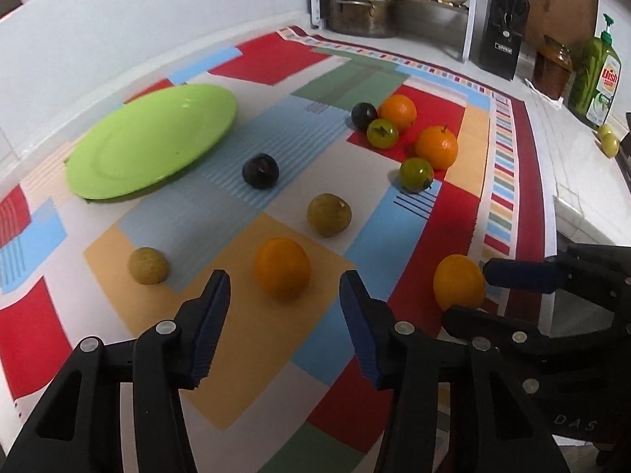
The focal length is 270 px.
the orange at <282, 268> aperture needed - 3.4 centimetres
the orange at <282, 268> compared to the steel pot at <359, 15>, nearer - The orange
